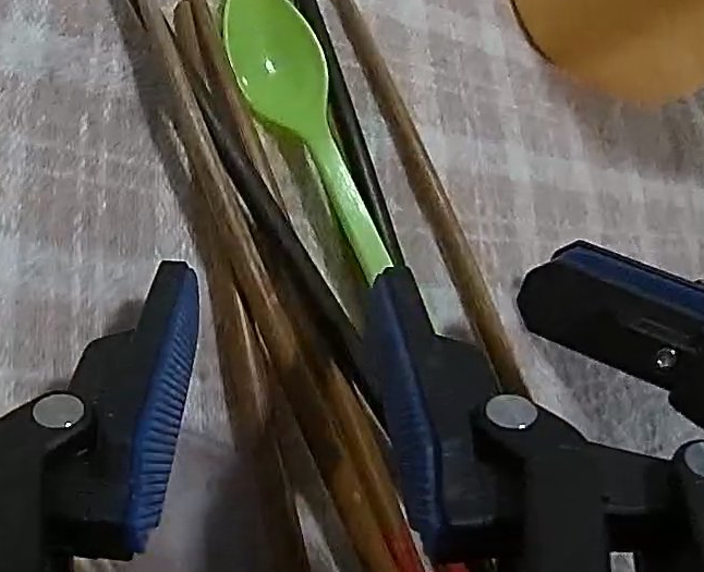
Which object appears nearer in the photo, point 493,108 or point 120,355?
point 120,355

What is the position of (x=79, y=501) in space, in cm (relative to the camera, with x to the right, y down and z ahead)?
(-3.0, 2.6, 7.0)

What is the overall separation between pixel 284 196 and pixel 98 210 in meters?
0.047

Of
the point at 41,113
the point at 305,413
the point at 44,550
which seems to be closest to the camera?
the point at 44,550

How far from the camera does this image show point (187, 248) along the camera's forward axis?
0.144 metres

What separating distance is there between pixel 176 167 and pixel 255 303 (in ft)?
0.116

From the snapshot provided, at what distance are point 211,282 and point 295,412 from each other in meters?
0.035

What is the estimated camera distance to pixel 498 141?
217 millimetres

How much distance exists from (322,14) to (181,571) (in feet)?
0.494

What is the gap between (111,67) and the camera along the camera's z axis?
0.140m

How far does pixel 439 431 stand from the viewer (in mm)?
84

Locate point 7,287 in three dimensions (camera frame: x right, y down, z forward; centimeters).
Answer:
(-6.6, 0.3, 11.9)

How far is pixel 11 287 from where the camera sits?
0.392 feet

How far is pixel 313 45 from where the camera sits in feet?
0.536

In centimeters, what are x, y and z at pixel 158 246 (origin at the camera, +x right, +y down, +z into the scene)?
(-4.1, -0.8, 14.1)

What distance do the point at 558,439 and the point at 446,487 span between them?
0.016 meters

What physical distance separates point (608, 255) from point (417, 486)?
0.126 metres

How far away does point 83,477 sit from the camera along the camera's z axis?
73 millimetres

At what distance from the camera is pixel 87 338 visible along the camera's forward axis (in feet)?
0.418

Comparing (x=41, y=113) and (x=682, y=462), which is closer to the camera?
(x=682, y=462)

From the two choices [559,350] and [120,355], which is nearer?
[120,355]

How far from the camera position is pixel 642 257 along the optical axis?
25.7cm

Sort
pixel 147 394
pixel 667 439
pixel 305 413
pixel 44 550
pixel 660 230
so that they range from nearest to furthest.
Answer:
pixel 44 550 < pixel 147 394 < pixel 305 413 < pixel 667 439 < pixel 660 230
